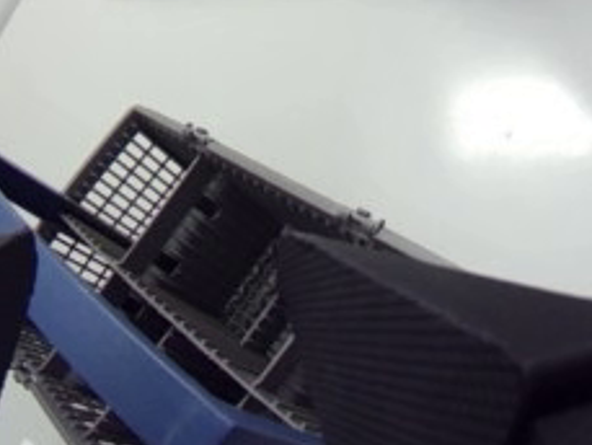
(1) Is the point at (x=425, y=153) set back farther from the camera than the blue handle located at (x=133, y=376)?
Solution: Yes
